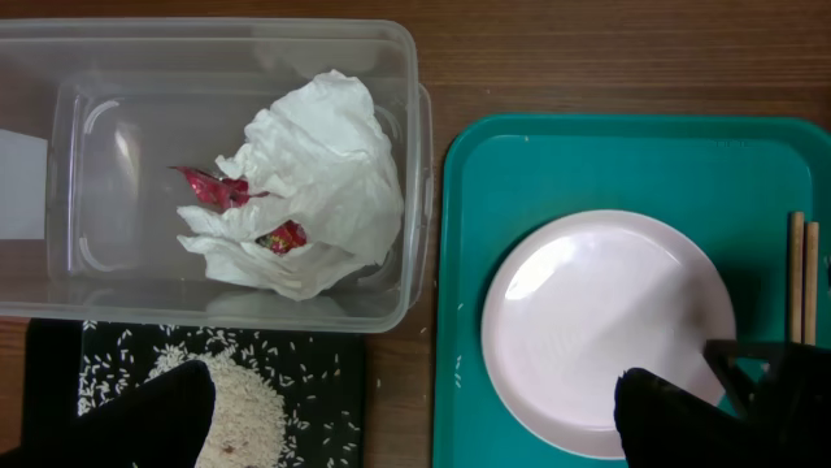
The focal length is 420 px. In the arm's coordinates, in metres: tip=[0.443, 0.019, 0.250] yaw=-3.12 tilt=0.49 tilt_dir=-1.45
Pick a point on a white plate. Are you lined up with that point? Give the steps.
White plate: pixel (607, 303)
Where the gripper would land: (431, 287)
Offset right in the picture ≈ 0.137 m
Offset up in the picture ≈ -0.010 m
Picture right, in the arm's axes = (cos(yaw), sin(yaw)) = (cos(-3.12), sin(-3.12)) = (-1.000, -0.022)
Picture up, in the arm's axes = (-sin(yaw), cos(yaw)) = (0.022, -1.000)
Move = offset right * picture right + offset up * picture up = 0.137 * (-1.000, -0.022) + (-0.010) * (0.022, -1.000) = (-0.137, 0.007) m
Target = tip + move = (0.443, 0.019) + (-0.137, 0.007) = (0.306, 0.026) m
Length of the move = sqrt((-0.137)^2 + 0.007^2) = 0.137 m
Lined up (within 0.02 m)? 0.137 >= 0.02, so no
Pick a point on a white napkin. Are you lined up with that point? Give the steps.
White napkin: pixel (313, 157)
Where the gripper would land: (431, 287)
Offset right in the picture ≈ -0.092 m
Offset up in the picture ≈ 0.100 m
Picture right, in the arm's axes = (cos(yaw), sin(yaw)) = (cos(-3.12), sin(-3.12)) = (-1.000, -0.022)
Picture up, in the arm's axes = (-sin(yaw), cos(yaw)) = (0.022, -1.000)
Move = offset right * picture right + offset up * picture up = -0.092 * (-1.000, -0.022) + 0.100 * (0.022, -1.000) = (0.094, -0.098) m
Target = tip + move = (0.443, 0.019) + (0.094, -0.098) = (0.537, -0.079) m
Length of the move = sqrt(0.094^2 + (-0.098)^2) = 0.136 m
Lined up (within 0.02 m)? 0.136 >= 0.02, so no
